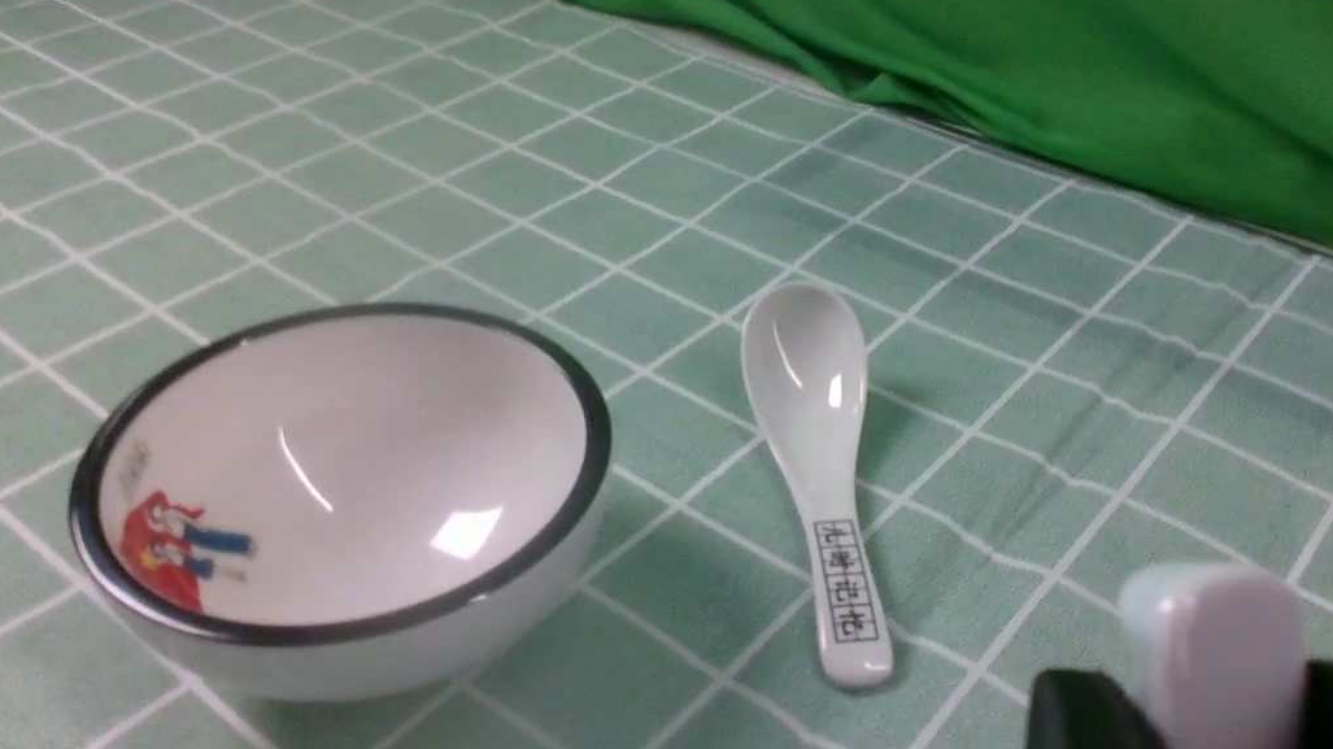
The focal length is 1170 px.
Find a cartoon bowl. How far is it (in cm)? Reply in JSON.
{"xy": [335, 467], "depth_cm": 29.7}
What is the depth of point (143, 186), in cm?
45.1
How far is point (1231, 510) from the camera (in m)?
0.333
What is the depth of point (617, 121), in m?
0.504
